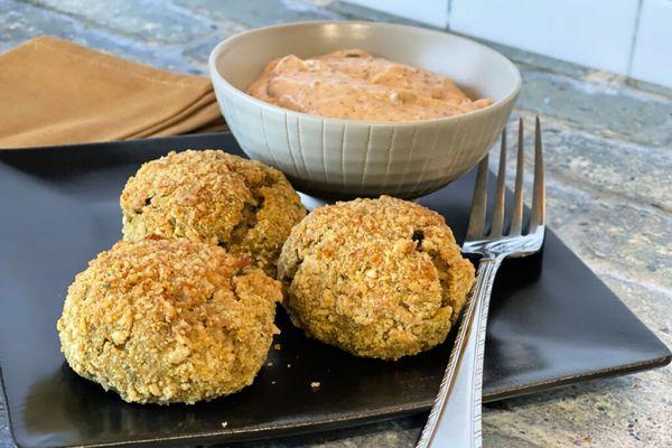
Q1. Judging by the image, how wide do you think the fried boudin ball @ (169,320) is? Reply in plain English.
A1. The fried boudin ball @ (169,320) has a width of 0.060 meters.

Q2. Please, the length of the creamy dipping sauce? Reply in plain English.
A2. A ruler laid along the creamy dipping sauce would read about 0.084 meters.

Q3. Which is nearer to us in this shot, the fried boudin ball @ (169,320) or the fork tine @ (519,185)? Reply in plain English.
A3. Looking at the fried boudin ball @ (169,320) and the fork tine @ (519,185), what sits nearer the lens is the fried boudin ball.

Q4. What's the end-to-end length of the white ceramic bowl? Reply in plain English.
A4. A ruler laid along the white ceramic bowl would read about 0.098 meters.

Q5. Next: overall length of the bowl rim. Reply in plain English.
A5. Taking its longest dimension, the bowl rim measures about 0.108 meters.

